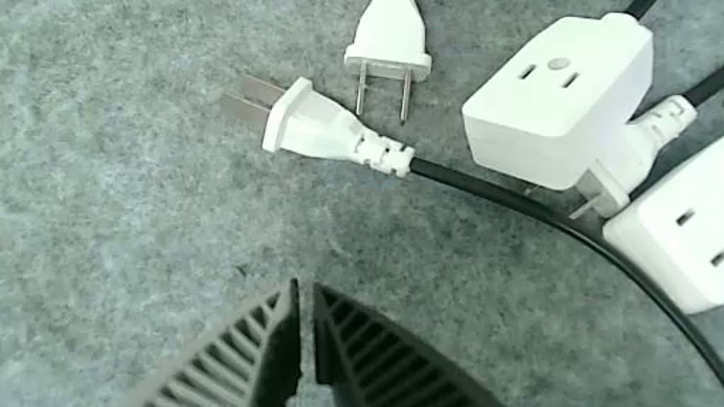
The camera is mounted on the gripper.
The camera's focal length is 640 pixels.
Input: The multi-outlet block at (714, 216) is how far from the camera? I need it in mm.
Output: Approximately 133 mm.
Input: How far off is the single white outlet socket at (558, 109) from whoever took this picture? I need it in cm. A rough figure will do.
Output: Approximately 12 cm.
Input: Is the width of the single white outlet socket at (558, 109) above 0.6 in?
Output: Yes.
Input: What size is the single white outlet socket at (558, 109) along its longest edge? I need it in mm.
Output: Approximately 40 mm.
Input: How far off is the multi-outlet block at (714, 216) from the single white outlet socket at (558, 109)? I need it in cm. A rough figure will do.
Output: Approximately 4 cm.
